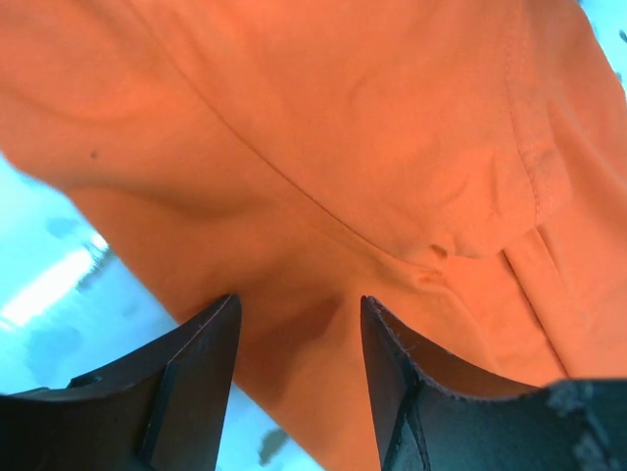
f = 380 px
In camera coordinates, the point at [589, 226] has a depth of 20.6 centimeters.
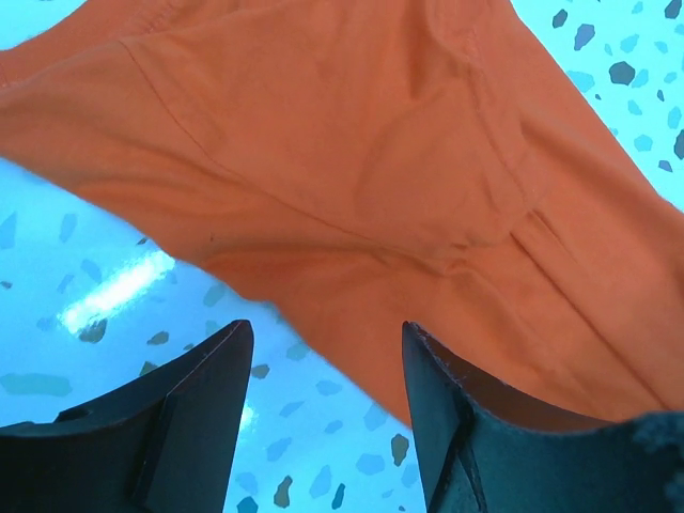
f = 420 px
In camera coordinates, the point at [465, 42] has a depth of 23.9 centimeters.
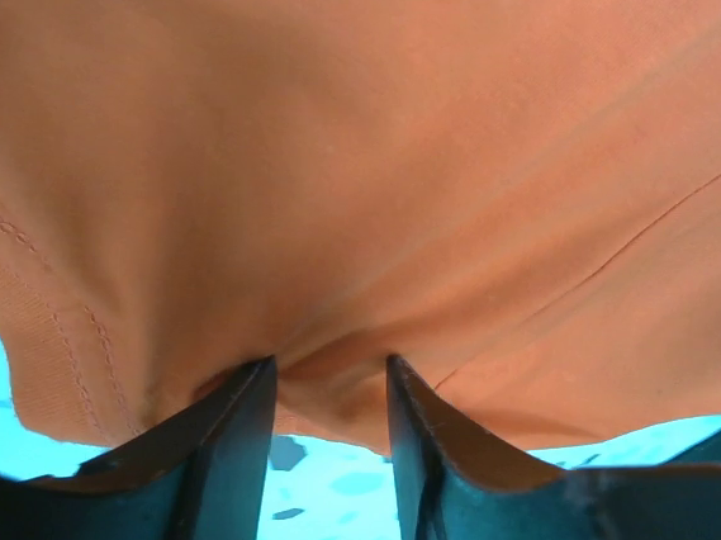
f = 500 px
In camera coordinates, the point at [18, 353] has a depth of 11.6 centimeters.
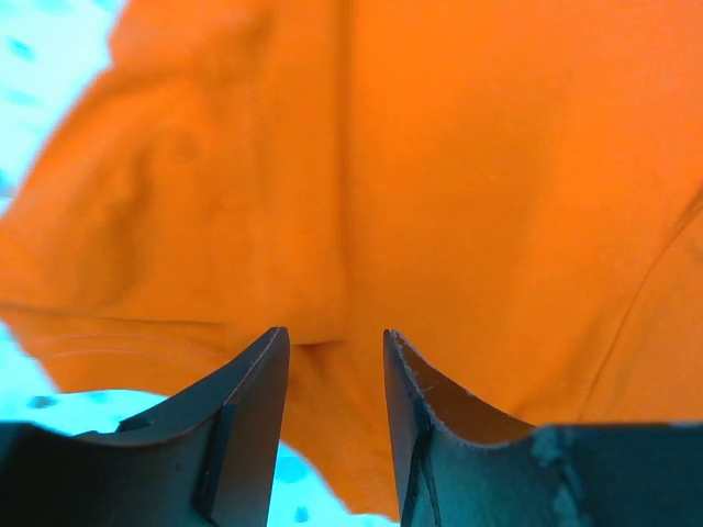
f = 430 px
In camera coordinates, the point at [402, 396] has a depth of 9.3 centimeters.
